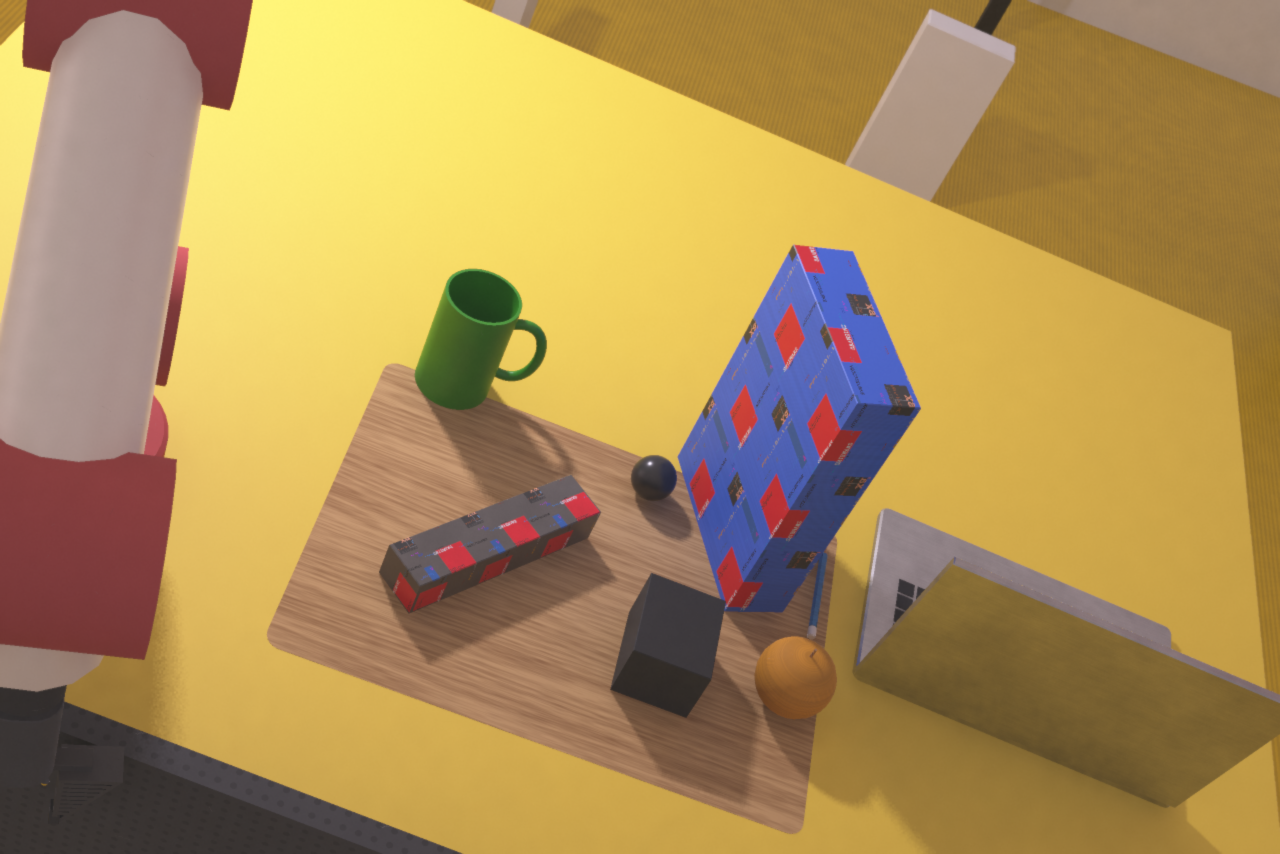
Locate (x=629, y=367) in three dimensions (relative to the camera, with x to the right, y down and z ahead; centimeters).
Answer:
(-1.0, -5.9, 164.9)

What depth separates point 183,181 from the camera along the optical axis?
91.4 cm

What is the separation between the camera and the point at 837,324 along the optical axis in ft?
4.40

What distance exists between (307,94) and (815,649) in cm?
83.1

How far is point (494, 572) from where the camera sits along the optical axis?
4.605 feet

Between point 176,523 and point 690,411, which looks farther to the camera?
point 690,411

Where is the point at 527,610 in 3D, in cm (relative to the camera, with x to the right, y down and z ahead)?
(-9.5, 15.6, 140.2)

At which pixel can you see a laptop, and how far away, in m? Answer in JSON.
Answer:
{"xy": [1050, 667], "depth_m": 1.385}

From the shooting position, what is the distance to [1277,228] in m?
4.23

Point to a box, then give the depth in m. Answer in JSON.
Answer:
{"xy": [669, 645], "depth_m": 1.351}

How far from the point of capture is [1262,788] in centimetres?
155.8

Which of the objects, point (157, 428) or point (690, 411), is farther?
point (690, 411)

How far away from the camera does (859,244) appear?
1926mm

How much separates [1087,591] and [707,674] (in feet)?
1.66

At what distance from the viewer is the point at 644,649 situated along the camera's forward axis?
4.394ft

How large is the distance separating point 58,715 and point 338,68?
104.6cm

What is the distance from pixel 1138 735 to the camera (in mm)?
1424

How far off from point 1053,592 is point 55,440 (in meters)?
1.07
